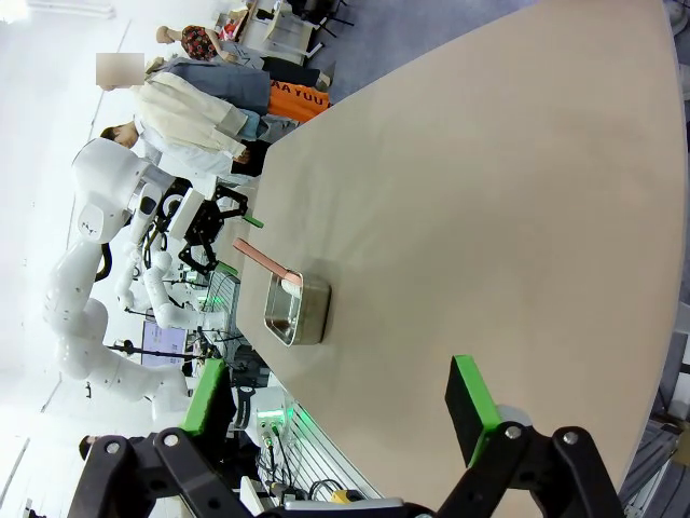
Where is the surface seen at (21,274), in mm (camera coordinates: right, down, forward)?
(-4447, 111, 3997)

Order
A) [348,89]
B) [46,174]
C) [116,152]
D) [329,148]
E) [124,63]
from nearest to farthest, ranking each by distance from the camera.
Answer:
[116,152] < [329,148] < [124,63] < [348,89] < [46,174]

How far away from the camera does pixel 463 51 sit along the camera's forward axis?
0.435 m

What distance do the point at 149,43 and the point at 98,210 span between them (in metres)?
5.233

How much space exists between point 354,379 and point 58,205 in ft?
17.667

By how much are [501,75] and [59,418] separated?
555.3 cm

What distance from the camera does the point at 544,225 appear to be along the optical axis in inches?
12.18

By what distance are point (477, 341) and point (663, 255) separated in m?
0.195

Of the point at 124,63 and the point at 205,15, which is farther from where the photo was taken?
the point at 205,15

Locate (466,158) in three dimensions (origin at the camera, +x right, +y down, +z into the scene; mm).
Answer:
(133, -121, 411)

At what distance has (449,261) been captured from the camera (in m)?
0.415

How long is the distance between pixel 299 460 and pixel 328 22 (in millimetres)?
4352

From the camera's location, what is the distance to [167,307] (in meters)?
1.948

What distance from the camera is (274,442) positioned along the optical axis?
1.060m

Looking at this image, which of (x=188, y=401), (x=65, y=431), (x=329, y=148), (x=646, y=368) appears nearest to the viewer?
(x=646, y=368)

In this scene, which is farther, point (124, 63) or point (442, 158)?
point (124, 63)

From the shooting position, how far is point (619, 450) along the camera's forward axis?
20.9 centimetres

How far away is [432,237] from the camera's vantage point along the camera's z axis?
445mm

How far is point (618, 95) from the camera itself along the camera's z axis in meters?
0.247

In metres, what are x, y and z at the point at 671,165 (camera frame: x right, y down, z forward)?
(0.236, -0.073, 0.206)

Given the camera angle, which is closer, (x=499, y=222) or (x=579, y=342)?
(x=579, y=342)

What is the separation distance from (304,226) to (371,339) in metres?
0.360

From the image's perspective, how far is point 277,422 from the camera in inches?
42.06
